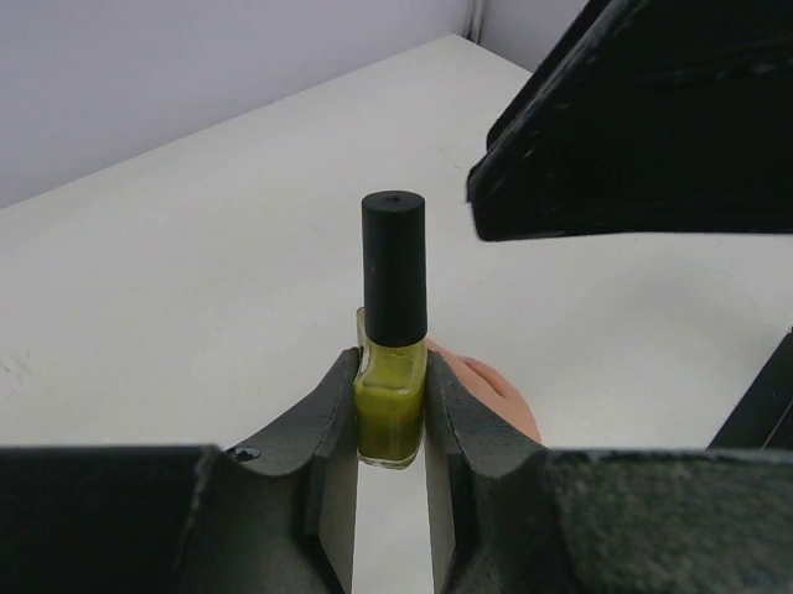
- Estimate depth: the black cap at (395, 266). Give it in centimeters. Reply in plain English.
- 10.8 cm from the camera.
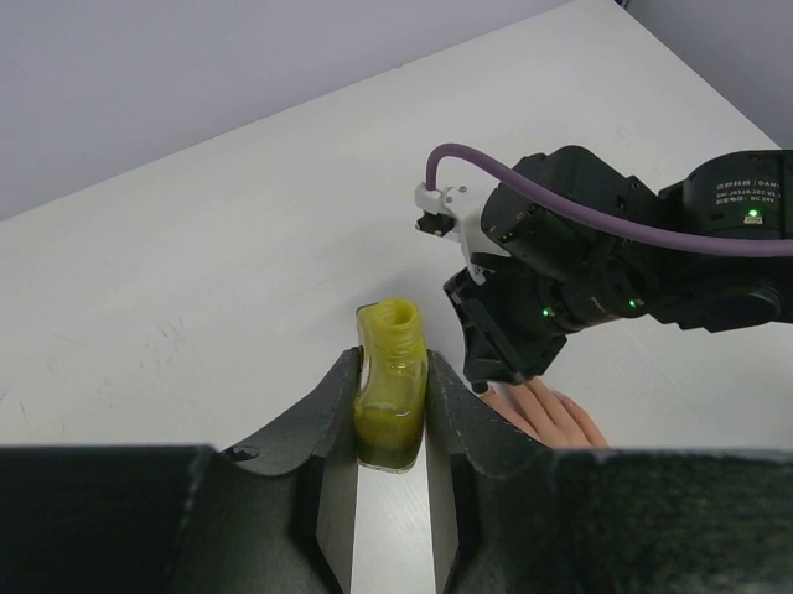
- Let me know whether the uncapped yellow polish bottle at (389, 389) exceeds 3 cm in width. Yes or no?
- no
